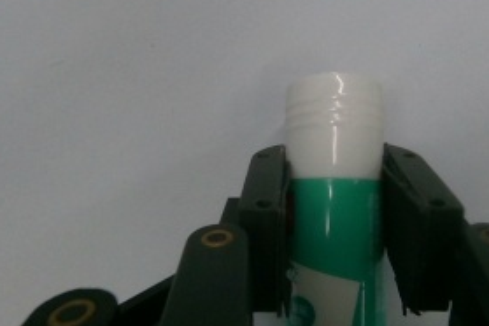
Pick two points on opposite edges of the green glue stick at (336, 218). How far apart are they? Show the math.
True size: about 1.7 cm
Edges: (295, 219), (380, 218)
Size in the image = sqrt((380 - 295)^2 + (219 - 218)^2) = 85 px
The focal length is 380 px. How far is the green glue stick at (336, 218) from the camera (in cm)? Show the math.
Depth = focal length * true size / size in the image = 380 * 1.7 / 85 = 7.6 cm
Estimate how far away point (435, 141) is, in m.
0.119
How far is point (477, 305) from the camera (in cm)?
6.3
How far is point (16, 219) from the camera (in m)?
0.118
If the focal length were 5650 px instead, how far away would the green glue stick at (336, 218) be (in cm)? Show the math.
Depth = focal length * true size / size in the image = 5650 * 1.7 / 85 = 113.0 cm
